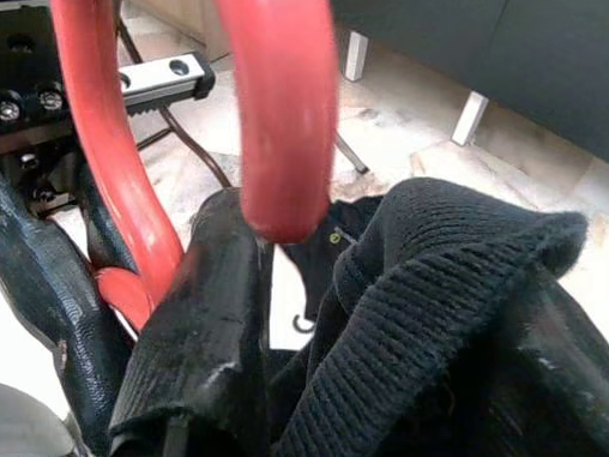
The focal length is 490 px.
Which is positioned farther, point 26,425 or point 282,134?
point 26,425

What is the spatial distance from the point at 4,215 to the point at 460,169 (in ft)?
4.14

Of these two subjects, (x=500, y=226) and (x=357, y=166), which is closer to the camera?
(x=500, y=226)

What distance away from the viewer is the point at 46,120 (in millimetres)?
120

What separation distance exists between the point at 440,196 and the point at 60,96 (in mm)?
98

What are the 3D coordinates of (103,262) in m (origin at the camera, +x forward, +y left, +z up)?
(0.127, 0.053, -0.009)

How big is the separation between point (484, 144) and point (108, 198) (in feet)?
4.50

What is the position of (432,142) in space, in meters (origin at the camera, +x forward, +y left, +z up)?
(1.331, -0.344, 0.233)

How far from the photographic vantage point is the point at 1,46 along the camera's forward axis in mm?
118

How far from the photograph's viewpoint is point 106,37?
8.5 centimetres

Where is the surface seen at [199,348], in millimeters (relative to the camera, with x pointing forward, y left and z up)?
(60, 13, -15)

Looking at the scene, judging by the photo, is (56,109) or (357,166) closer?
(56,109)

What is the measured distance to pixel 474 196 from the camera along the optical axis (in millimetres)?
78

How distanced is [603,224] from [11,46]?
1.33 meters

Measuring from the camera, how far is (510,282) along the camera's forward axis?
0.193 ft

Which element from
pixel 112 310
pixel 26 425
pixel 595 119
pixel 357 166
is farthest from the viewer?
pixel 357 166

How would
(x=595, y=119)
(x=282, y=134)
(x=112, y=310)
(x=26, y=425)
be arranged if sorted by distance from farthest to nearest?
(x=595, y=119) → (x=26, y=425) → (x=112, y=310) → (x=282, y=134)

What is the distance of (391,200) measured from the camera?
8.9 cm

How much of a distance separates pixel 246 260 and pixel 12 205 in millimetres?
74

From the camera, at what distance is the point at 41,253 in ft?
0.35

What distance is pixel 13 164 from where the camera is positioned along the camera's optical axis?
0.404 feet

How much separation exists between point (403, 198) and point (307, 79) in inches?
1.31

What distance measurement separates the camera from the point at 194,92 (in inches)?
5.57
